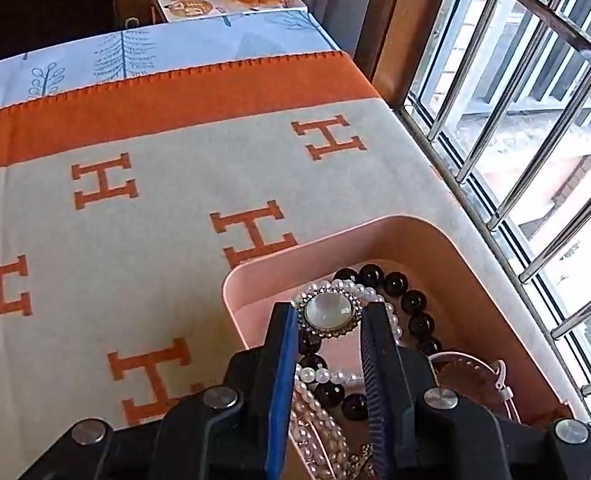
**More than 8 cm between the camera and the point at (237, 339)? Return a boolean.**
true

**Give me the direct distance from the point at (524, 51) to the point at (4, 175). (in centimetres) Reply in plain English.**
As the crow flies, the point at (524, 51) to the point at (4, 175) is 68.8 cm.

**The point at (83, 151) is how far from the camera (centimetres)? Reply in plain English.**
From the lens, the point at (83, 151) is about 29.4 cm away.

